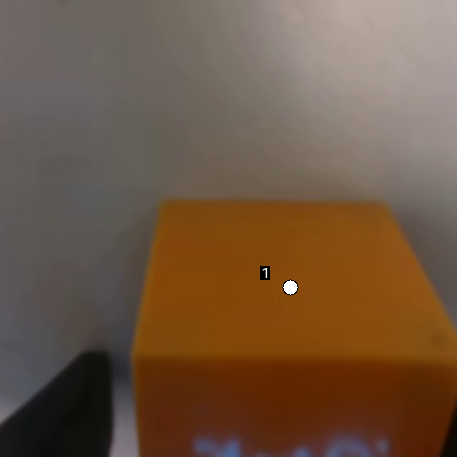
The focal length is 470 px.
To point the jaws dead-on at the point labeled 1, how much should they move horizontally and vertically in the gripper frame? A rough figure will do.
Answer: Right 2 millimeters; up 33 millimeters.
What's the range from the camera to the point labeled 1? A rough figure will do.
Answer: 72 millimeters.
